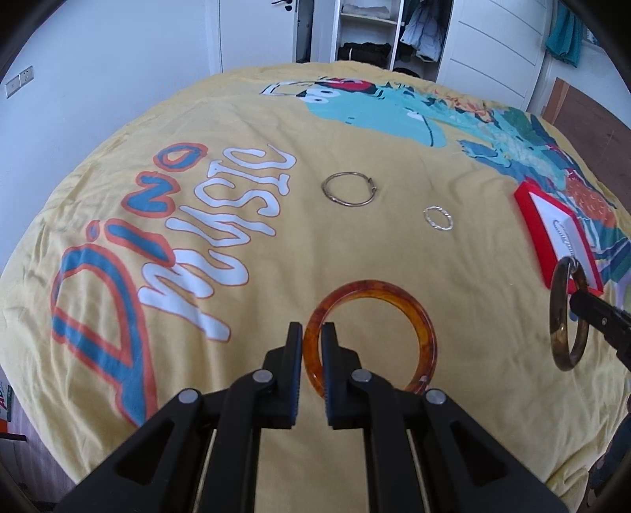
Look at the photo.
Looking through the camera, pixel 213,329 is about 16.8cm away.
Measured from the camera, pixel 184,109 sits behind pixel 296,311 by 26.9cm.
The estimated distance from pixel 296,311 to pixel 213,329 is 6.8cm.
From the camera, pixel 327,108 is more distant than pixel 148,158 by 12.1cm.
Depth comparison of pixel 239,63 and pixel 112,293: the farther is pixel 239,63.
